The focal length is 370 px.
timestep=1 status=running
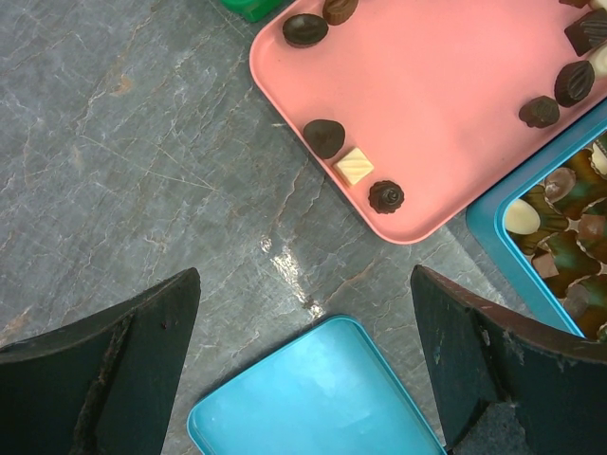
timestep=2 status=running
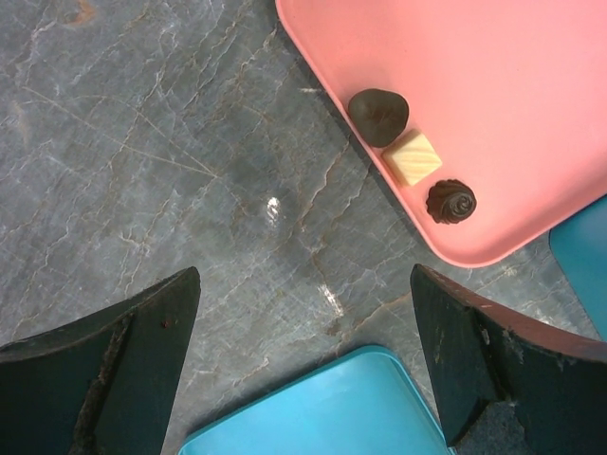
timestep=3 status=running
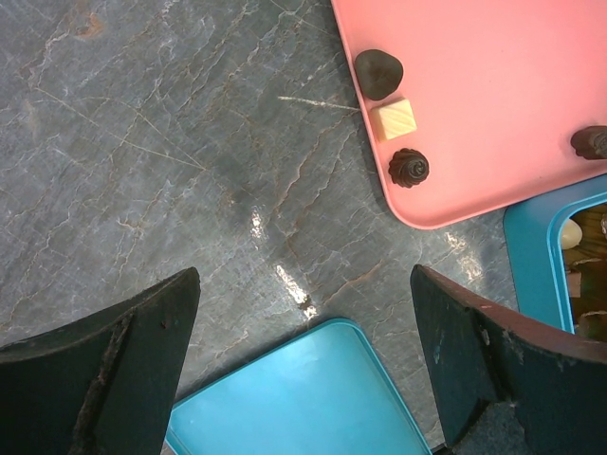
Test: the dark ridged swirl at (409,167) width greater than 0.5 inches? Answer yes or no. Yes
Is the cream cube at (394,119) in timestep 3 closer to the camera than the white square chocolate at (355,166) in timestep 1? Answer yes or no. Yes
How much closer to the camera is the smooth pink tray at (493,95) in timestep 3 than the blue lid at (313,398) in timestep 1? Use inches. 2.4 inches
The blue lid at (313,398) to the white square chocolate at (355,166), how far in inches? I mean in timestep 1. About 8.3 inches
